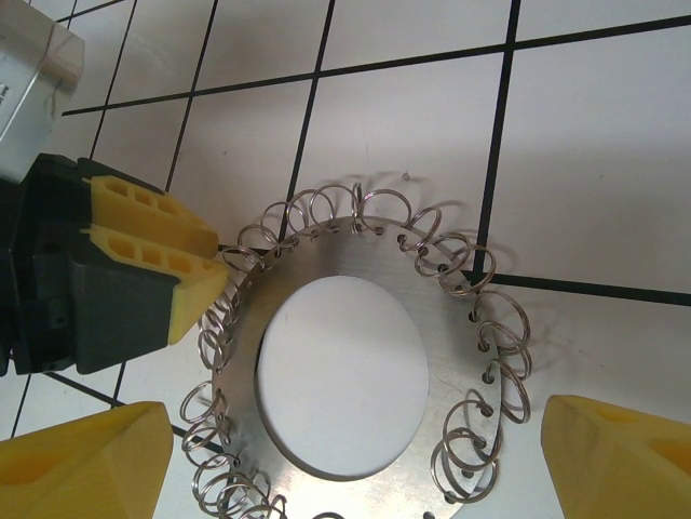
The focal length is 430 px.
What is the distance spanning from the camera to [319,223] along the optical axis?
8.22 inches

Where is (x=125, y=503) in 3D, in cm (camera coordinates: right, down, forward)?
(-4.0, 4.4, 7.7)

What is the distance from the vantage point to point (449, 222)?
17.8cm

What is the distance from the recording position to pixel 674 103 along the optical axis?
148 mm

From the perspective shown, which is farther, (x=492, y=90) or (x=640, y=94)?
(x=492, y=90)

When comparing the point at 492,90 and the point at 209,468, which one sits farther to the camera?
the point at 209,468

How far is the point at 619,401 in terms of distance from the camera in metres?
0.138

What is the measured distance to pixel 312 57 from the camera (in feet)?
0.770

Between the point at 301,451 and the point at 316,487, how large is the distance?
0.016m

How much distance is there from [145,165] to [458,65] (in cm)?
21.3

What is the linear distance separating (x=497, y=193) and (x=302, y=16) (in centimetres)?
16.1

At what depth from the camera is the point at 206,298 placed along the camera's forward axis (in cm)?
18.8

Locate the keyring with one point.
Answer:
(356, 247)

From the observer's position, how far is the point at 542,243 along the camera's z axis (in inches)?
6.24

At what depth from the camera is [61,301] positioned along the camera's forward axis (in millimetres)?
151

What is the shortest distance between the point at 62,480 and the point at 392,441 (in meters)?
0.130

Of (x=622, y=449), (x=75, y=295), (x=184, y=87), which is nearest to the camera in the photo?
(x=622, y=449)

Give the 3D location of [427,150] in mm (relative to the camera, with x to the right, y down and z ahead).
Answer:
(36, -50, 190)
